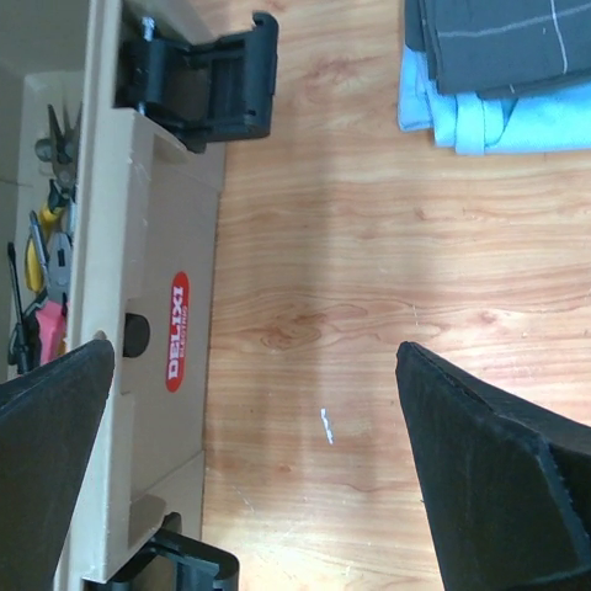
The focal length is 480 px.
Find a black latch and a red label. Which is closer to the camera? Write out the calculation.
Black latch: at (209, 91), depth ≈ 23.6 cm
Red label: at (180, 289), depth ≈ 31.4 cm
Comparison: 23.6 < 31.4
Closer to the camera: black latch
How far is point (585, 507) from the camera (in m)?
0.060
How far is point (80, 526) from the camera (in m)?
0.208
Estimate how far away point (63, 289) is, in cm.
36.5
